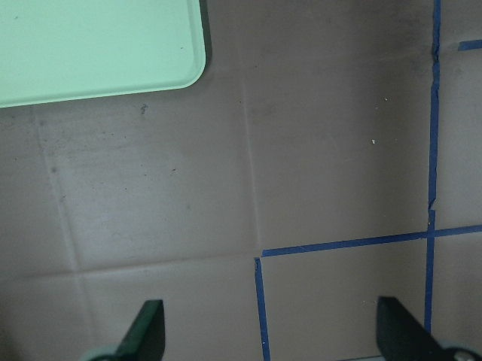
the rectangular mint-green tray near column 68, row 49 lateral side: left
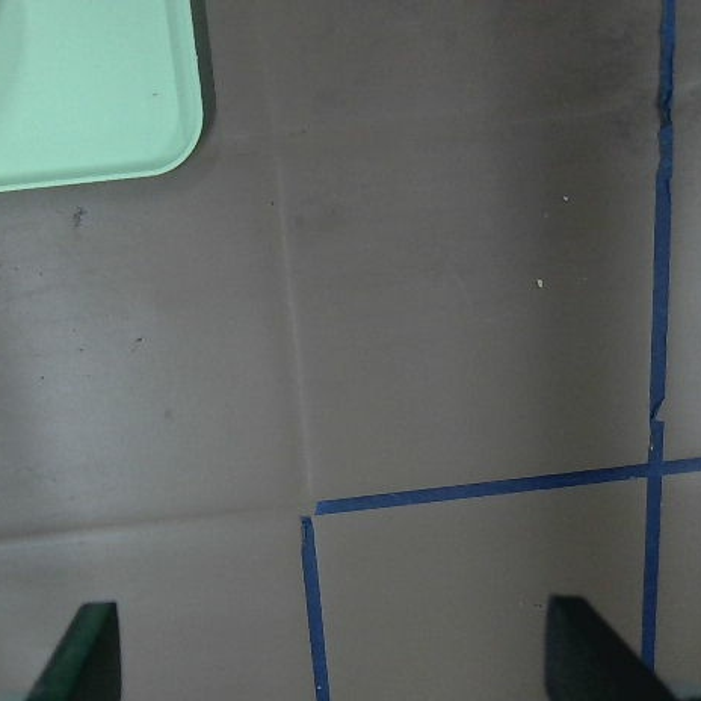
the rectangular mint-green tray near column 47, row 91 lateral side: left
